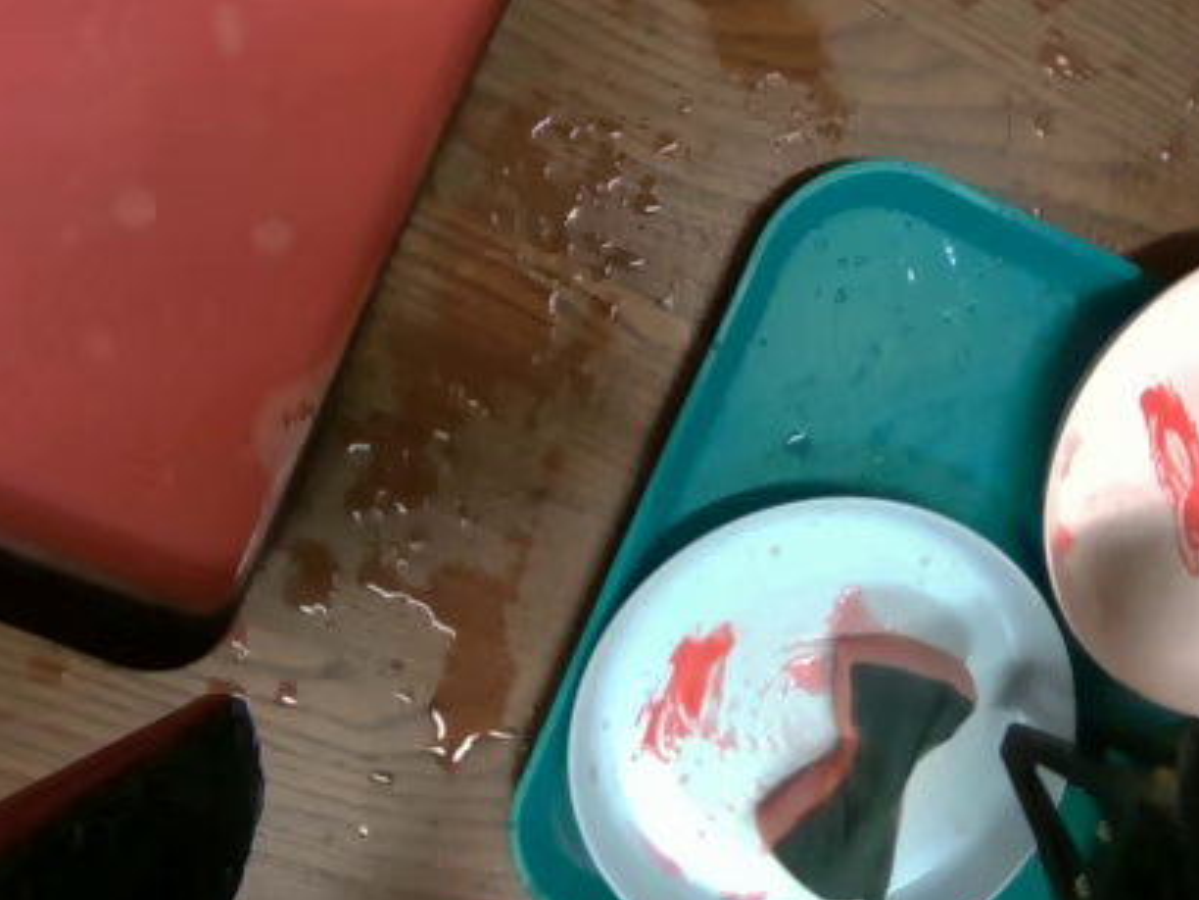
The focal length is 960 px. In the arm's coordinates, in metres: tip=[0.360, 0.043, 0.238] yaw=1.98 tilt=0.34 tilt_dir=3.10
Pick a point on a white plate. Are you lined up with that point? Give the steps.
White plate: pixel (821, 566)
Where the gripper would land: (614, 403)
Error right in the picture ~ 0.074 m
Error up in the picture ~ -0.060 m
Picture right, in the arm's axes = (cos(yaw), sin(yaw)) = (cos(1.98), sin(1.98)) = (-0.398, 0.917)
Picture up, in the arm's axes = (-sin(yaw), cos(yaw)) = (-0.917, -0.398)
Move = error right * picture right + error up * picture up = 0.074 * (-0.398, 0.917) + (-0.060) * (-0.917, -0.398) = (0.026, 0.092) m
Target = tip + move = (0.360, 0.043) + (0.026, 0.092) = (0.386, 0.135) m
Distance to move = sqrt(0.026**2 + 0.092**2) = 0.096 m
Lined up (within 0.02 m)? 0.096 >= 0.02, so no
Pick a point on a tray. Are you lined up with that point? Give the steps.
Tray: pixel (927, 316)
Where the gripper would land: (614, 403)
Error right in the picture ~ 0.110 m
Error up in the picture ~ 0.031 m
Picture right, in the arm's axes = (cos(yaw), sin(yaw)) = (cos(1.98), sin(1.98)) = (-0.398, 0.917)
Picture up, in the arm's axes = (-sin(yaw), cos(yaw)) = (-0.917, -0.398)
Move = error right * picture right + error up * picture up = 0.110 * (-0.398, 0.917) + 0.031 * (-0.917, -0.398) = (-0.072, 0.089) m
Target = tip + move = (0.360, 0.043) + (-0.072, 0.089) = (0.288, 0.132) m
Distance to move = sqrt((-0.072)**2 + 0.089**2) = 0.114 m
Lined up (within 0.02 m)? 0.114 >= 0.02, so no
